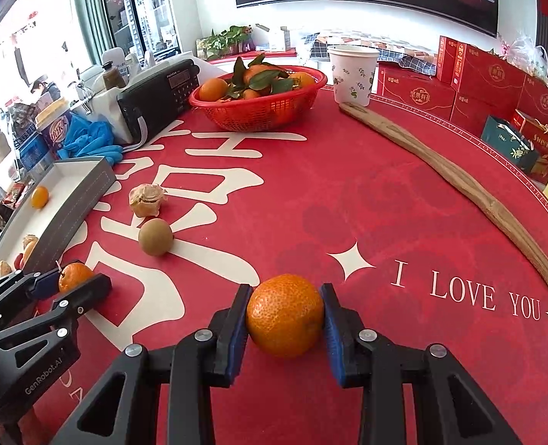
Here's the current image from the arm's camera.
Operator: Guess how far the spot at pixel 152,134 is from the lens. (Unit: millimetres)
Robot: The spot at pixel 152,134 sits about 299 millimetres away.
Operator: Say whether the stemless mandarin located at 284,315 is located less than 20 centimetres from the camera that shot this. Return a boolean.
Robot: true
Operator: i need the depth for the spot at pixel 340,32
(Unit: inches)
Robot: I'd estimate 44.6 inches.
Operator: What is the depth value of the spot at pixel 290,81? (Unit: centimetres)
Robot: That's 22.2 centimetres.
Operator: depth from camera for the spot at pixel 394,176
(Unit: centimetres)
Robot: 18.5 centimetres or so.
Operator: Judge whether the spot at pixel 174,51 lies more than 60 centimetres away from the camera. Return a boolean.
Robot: true
